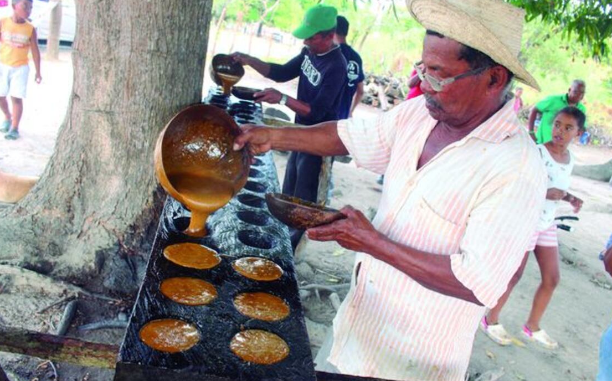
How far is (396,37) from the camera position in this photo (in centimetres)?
2096

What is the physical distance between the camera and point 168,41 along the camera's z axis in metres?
2.77

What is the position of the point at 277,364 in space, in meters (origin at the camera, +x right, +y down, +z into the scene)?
(-0.09, 0.53, 1.52)

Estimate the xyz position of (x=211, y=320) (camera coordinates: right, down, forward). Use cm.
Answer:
(-33, 45, 173)

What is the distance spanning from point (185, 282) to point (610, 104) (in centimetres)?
2076

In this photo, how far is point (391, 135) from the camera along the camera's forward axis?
6.35ft

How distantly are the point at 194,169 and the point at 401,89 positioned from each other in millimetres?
14426

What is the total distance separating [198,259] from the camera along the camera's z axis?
205 cm

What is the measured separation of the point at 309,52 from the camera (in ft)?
14.5

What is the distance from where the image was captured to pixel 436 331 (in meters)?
1.72

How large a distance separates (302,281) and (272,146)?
2.07 metres

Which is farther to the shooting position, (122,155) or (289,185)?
(289,185)

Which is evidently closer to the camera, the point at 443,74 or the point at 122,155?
the point at 443,74

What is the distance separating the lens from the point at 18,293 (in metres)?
2.85

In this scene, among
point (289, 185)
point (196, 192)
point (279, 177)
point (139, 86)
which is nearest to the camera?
point (196, 192)

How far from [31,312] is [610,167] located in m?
12.4

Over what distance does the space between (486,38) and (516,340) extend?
3169 mm

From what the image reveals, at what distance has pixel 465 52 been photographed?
4.97 ft

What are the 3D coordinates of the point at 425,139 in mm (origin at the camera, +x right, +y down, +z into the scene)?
(414, -177, 1745)

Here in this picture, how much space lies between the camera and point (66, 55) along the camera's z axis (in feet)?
40.5

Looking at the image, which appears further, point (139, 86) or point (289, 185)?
point (289, 185)

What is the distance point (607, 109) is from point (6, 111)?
765 inches

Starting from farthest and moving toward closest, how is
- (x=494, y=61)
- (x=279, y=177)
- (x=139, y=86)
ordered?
(x=279, y=177) > (x=139, y=86) > (x=494, y=61)
